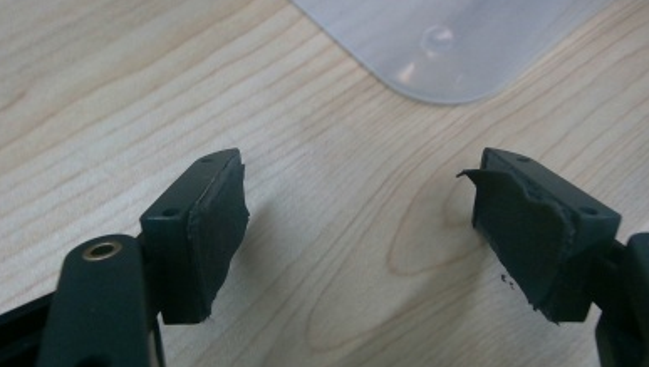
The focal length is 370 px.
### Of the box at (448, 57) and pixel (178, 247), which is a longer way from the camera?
the box at (448, 57)

